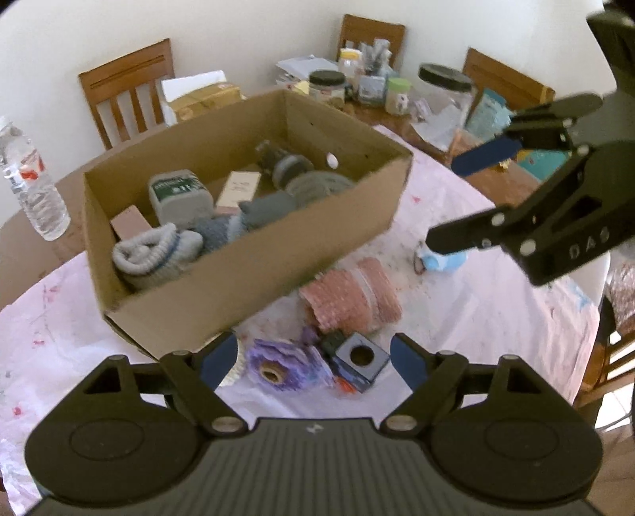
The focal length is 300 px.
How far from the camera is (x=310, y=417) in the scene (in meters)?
0.22

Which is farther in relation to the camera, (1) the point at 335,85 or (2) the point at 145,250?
(1) the point at 335,85

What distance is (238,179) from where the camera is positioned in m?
0.35

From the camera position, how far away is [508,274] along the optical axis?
303mm

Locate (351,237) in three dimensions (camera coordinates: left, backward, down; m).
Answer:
(-0.036, -0.288, -0.029)

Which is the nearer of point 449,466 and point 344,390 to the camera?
point 449,466

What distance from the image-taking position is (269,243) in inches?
8.07

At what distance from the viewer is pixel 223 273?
195mm

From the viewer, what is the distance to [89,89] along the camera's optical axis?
71.3 centimetres

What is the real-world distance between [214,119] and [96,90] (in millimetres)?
948

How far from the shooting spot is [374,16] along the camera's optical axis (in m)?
1.02

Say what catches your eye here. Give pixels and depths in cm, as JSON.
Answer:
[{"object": "tablecloth", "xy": [457, 318], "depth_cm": 27.0}]

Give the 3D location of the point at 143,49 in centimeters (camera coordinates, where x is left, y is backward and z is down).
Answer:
(65.3, -75.3, -83.0)

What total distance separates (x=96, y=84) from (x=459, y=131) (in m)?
1.20

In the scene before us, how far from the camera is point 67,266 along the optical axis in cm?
29.2

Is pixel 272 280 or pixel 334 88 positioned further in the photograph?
pixel 334 88

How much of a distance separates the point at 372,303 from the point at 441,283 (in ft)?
0.33

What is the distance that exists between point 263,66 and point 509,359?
1.50 metres
